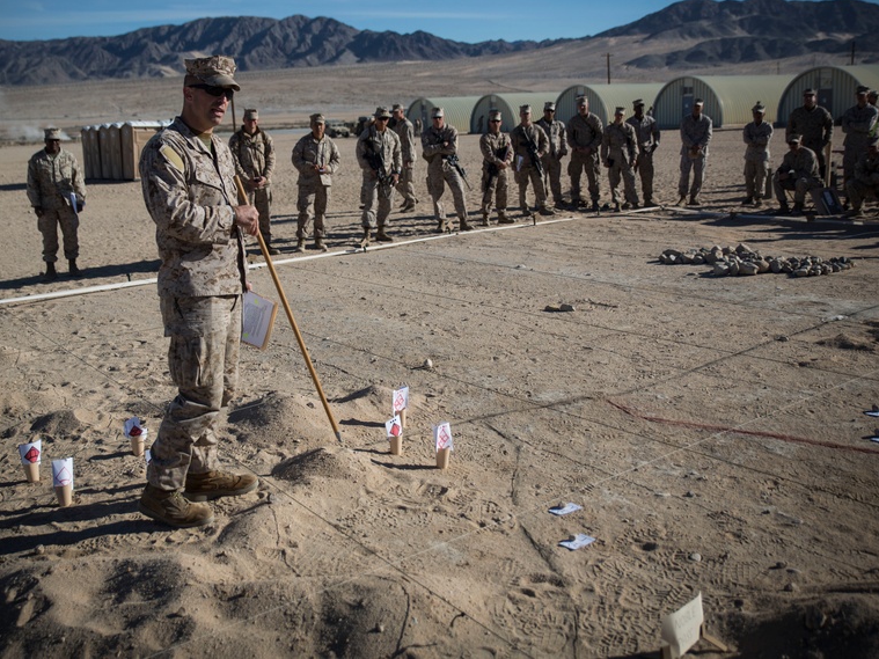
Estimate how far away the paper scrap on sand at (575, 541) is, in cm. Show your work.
Edges: (559, 545), (596, 539)
Physical span across the view: about 17.3 cm
Span in pixels = sqrt((596 - 559)^2 + (545 - 539)^2) = 37 px
Focal length: about 840 px
Distance from the camera = focal length * physical span / span in pixels = 840 * 17.3 / 37 = 392.8 cm
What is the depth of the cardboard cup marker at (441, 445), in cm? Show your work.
Edges: (442, 421), (445, 468)
Physical span across the view: about 25.5 cm
Span in pixels = sqrt((445 - 442)^2 + (468 - 421)^2) = 47 px
Distance from the camera = focal length * physical span / span in pixels = 840 * 25.5 / 47 = 455.7 cm
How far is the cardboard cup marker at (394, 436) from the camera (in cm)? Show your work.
Edges: (394, 414), (400, 455)
Physical span across the view: about 23.9 cm
Span in pixels = sqrt((400 - 394)^2 + (455 - 414)^2) = 41 px
Distance from the camera = focal length * physical span / span in pixels = 840 * 23.9 / 41 = 489.7 cm
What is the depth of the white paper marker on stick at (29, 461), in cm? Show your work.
Edges: (29, 442), (37, 482)
Physical span across the view: about 22.3 cm
Span in pixels = sqrt((37 - 29)^2 + (482 - 442)^2) = 41 px
Distance from the camera = focal length * physical span / span in pixels = 840 * 22.3 / 41 = 456.9 cm
